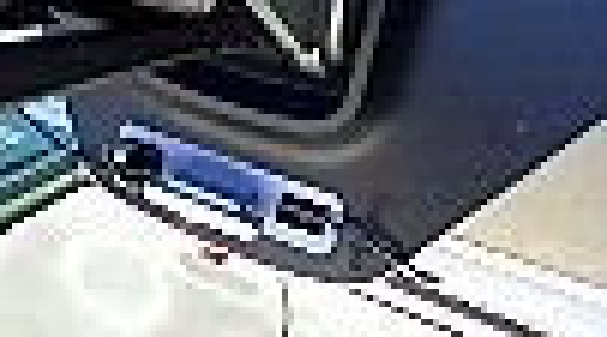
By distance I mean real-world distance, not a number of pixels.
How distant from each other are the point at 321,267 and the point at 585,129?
0.717 feet

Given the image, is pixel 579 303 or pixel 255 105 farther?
pixel 579 303

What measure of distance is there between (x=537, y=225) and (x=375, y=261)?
1.244 feet

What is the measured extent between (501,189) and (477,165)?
0.87 inches

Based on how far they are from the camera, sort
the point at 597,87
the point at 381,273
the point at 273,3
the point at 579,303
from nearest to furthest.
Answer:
the point at 273,3 < the point at 597,87 < the point at 381,273 < the point at 579,303

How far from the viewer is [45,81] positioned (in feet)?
0.601

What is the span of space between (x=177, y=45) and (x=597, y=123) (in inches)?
10.35

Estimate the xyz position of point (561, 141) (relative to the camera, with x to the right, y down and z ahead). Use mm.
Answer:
(162, -18, 361)

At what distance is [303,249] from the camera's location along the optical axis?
1.504ft

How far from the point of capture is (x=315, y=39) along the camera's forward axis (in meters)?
0.331

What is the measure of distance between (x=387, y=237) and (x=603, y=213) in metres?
0.384

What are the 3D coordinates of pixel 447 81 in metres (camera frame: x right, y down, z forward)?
(0.097, -0.060, 0.376)

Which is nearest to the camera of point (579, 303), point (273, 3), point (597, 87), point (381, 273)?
point (273, 3)

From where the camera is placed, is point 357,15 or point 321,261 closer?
point 357,15

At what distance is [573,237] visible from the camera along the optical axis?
0.702 metres

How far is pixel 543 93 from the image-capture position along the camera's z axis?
1.176ft

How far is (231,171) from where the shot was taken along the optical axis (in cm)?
47.2

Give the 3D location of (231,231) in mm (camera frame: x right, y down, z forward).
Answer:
(-64, 55, 479)

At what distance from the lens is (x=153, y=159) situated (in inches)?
19.75

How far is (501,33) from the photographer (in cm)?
36.0

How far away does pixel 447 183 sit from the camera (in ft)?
1.289

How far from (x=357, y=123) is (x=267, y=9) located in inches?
5.77

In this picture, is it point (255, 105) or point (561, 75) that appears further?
point (255, 105)
